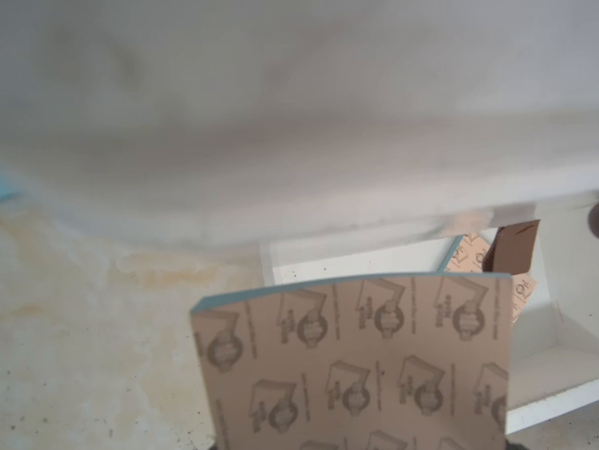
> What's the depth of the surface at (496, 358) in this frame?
70mm, roughly.
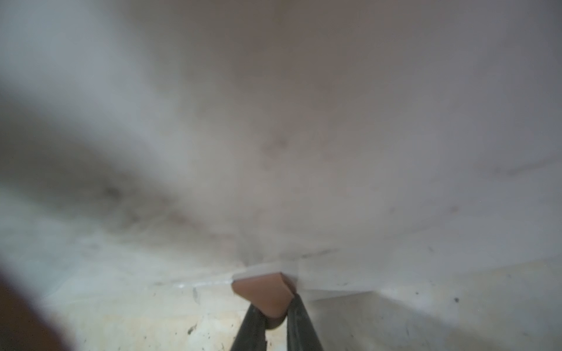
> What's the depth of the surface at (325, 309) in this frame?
106mm, roughly.
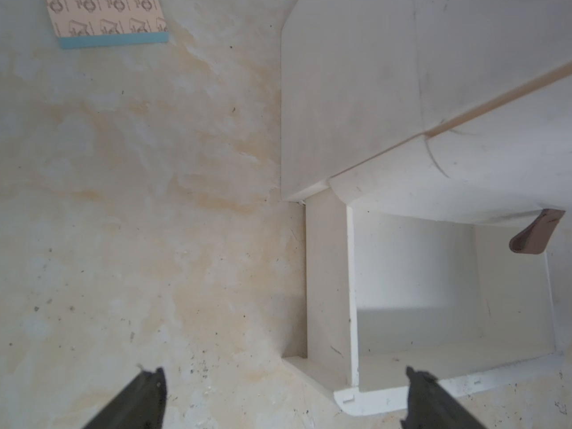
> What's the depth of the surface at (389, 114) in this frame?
151mm, roughly.
